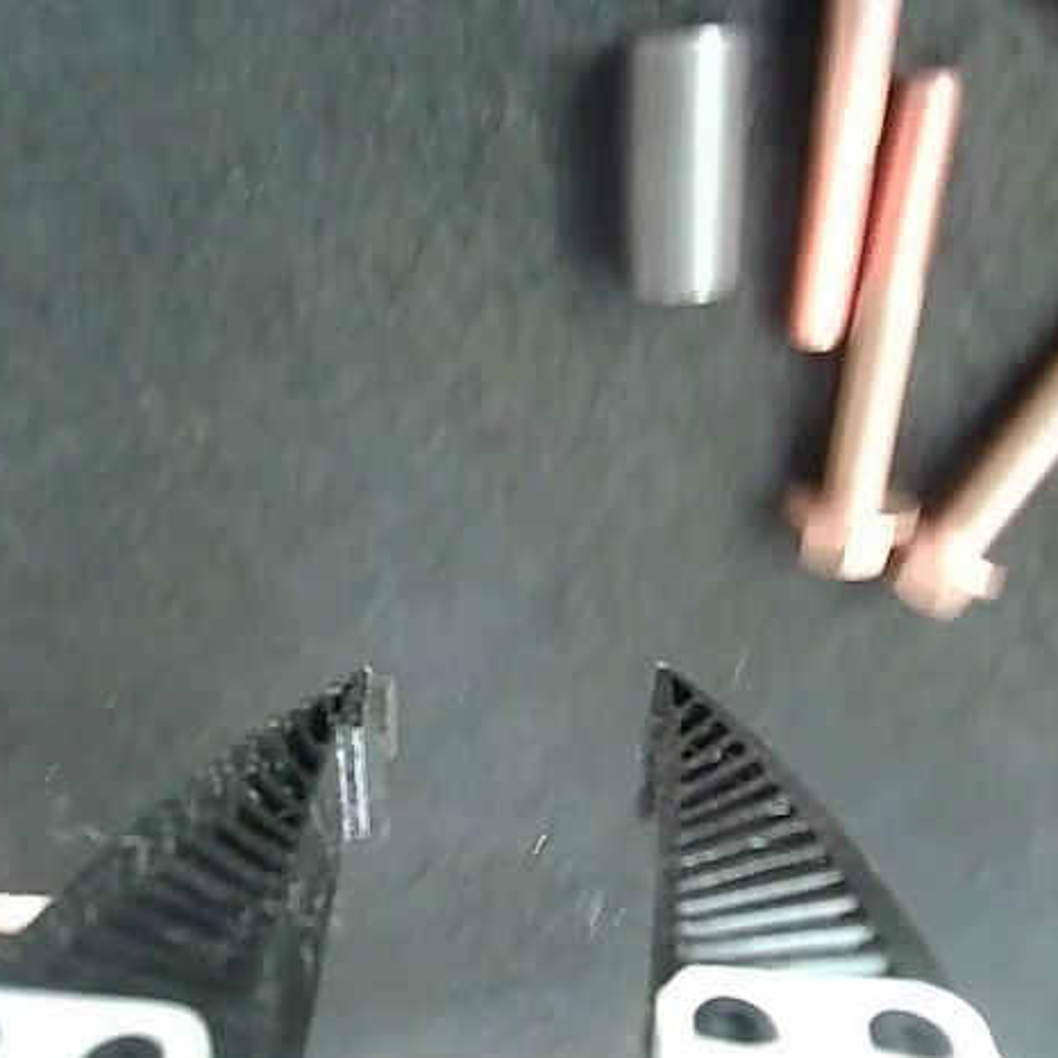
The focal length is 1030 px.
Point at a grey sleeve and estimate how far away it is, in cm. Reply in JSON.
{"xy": [684, 162], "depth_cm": 14.4}
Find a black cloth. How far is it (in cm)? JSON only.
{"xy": [62, 343], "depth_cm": 17.7}
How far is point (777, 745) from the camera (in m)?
0.210
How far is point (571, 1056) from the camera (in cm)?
25.9
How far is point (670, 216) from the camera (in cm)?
14.9
